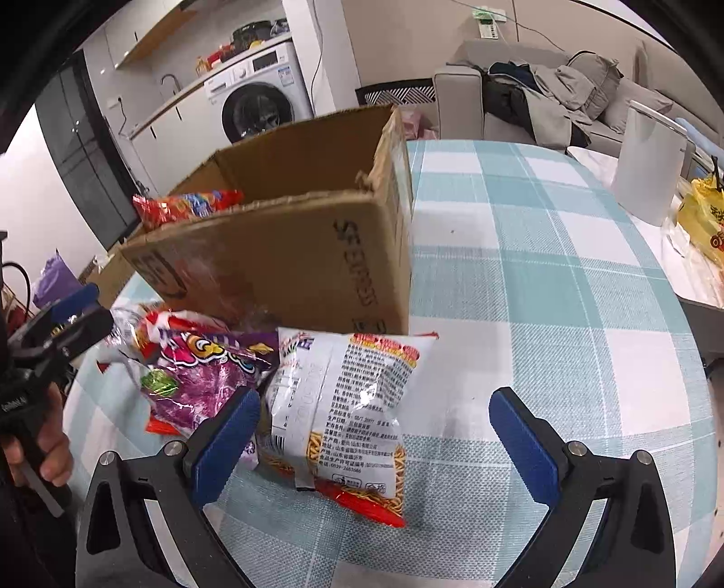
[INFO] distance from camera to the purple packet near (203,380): 124 mm
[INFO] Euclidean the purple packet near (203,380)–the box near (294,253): 83 mm
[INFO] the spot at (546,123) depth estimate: 779 mm
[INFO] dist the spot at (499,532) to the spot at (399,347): 116 mm
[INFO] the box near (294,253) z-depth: 124 mm
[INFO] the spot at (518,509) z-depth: 105 mm
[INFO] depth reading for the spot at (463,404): 149 mm
